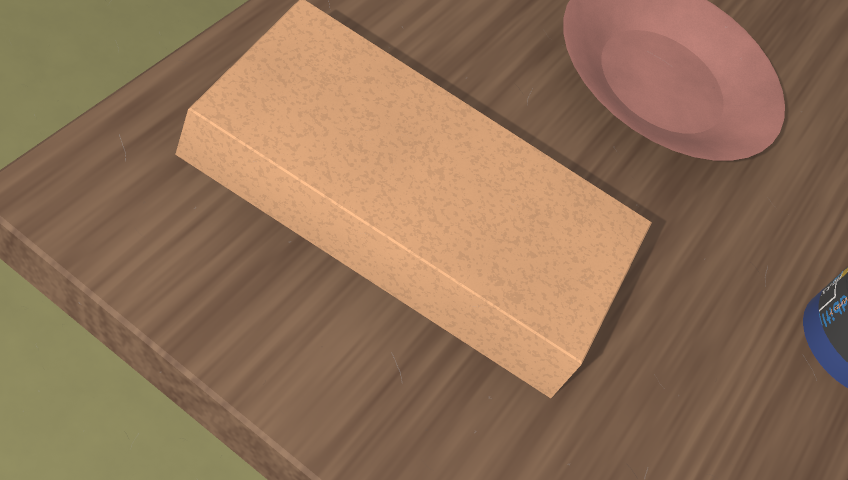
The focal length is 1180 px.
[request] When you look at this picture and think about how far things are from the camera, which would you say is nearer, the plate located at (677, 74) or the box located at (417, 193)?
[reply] box
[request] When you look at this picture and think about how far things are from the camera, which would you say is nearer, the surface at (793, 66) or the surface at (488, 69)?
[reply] surface at (488, 69)
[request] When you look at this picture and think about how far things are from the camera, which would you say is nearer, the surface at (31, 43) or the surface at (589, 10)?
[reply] surface at (589, 10)
